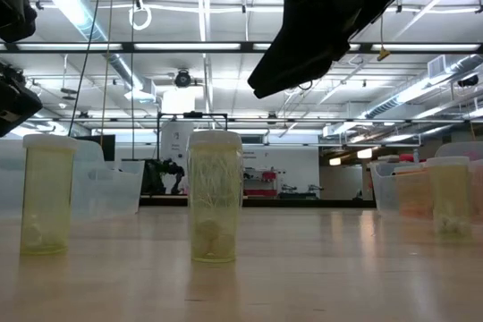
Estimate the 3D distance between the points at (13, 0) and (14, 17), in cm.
1.2
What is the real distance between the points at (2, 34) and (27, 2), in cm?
3.2
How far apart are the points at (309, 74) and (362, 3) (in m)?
0.13
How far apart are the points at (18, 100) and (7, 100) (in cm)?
4.2
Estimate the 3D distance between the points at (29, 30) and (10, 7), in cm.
3.3
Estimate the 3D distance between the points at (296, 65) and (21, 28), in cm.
22.8
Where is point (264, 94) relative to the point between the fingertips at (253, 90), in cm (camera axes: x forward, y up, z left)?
2.3, 0.2, -1.6
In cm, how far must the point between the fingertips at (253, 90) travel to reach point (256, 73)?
3.5
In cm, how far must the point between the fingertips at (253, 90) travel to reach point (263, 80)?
3.6
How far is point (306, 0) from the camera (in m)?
0.28
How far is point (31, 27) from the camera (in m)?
0.24
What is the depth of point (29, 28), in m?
0.23
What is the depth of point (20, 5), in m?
0.21
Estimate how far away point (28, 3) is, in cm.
23.0
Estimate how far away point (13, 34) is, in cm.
23.2
